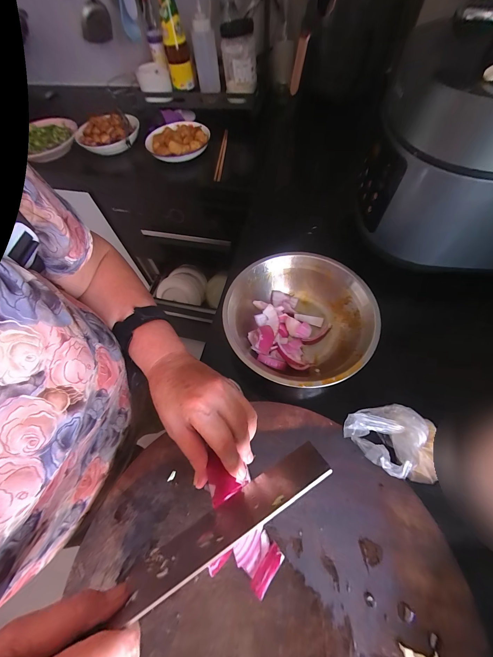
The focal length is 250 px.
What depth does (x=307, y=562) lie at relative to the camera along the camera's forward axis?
0.840ft

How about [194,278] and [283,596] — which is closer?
[283,596]

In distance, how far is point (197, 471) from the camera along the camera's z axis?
0.262m

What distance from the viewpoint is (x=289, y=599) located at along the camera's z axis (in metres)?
0.247

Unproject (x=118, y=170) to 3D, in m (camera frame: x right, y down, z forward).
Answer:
(-0.429, -0.535, 0.809)

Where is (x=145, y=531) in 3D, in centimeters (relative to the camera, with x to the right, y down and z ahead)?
(-10.5, 20.6, 27.5)

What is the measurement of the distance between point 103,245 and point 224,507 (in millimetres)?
341

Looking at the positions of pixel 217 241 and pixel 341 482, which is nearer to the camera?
pixel 341 482

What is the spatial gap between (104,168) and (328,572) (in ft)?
3.584

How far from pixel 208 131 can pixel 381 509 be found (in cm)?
92.9

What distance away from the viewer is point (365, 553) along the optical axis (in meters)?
0.257

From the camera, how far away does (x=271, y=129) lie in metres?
0.849

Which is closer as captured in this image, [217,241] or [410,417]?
[410,417]

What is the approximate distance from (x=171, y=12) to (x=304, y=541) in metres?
1.118

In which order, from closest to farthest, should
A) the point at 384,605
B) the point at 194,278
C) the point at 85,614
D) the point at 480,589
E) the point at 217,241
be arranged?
the point at 85,614
the point at 384,605
the point at 480,589
the point at 217,241
the point at 194,278

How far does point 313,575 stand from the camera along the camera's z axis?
252 mm

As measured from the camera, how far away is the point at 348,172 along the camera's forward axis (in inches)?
32.87

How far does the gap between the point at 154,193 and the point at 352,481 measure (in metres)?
0.935

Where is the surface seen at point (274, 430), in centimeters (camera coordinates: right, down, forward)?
(3.3, 11.7, 30.7)

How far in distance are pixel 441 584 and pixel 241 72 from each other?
3.570 ft

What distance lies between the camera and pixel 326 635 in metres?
0.236

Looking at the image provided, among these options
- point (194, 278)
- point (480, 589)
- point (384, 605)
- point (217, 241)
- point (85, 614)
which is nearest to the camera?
point (85, 614)

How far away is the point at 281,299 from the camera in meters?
0.420
